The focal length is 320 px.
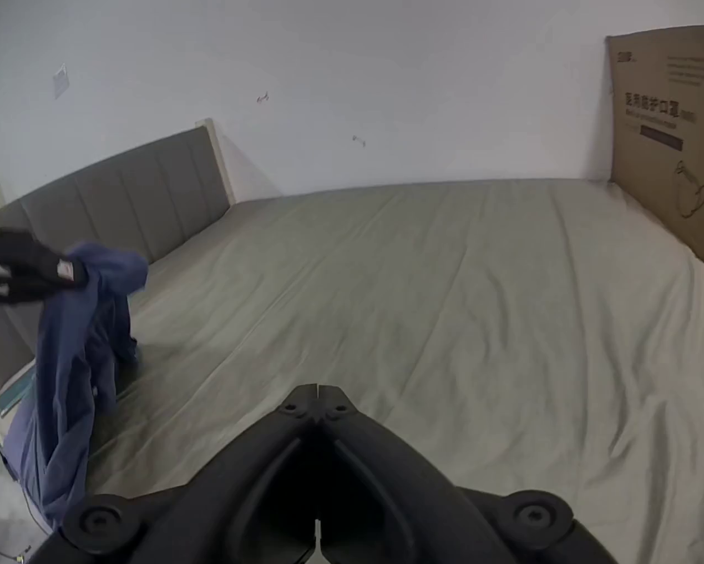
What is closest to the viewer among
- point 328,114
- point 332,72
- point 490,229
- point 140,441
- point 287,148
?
point 140,441

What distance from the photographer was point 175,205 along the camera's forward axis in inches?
36.54

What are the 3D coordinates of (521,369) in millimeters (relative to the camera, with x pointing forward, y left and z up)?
(349, -210, -109)

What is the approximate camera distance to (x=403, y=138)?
0.988m

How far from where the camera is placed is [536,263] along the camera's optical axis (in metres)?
0.523

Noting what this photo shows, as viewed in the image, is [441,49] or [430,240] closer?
[430,240]

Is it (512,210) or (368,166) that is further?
(368,166)

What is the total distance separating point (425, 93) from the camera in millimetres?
884

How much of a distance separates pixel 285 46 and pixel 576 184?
108.0 centimetres

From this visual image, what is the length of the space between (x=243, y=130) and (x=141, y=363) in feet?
3.217

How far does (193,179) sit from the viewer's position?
100.6 cm

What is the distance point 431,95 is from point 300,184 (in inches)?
22.98

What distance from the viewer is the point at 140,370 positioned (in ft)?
1.426

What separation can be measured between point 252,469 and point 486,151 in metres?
1.103

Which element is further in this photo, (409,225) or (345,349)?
(409,225)

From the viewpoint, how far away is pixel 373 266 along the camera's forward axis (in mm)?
608

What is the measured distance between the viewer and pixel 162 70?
97.6 centimetres

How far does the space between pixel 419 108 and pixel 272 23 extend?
0.601 metres

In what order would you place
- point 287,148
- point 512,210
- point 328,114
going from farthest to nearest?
point 287,148 > point 328,114 > point 512,210

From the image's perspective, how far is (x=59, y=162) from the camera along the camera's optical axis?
1394 mm

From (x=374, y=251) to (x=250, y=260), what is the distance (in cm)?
29.7

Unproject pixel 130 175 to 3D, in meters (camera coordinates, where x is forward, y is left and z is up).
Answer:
(0.743, 0.656, 0.312)

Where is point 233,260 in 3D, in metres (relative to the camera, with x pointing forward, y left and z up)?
(0.743, 0.293, 0.051)
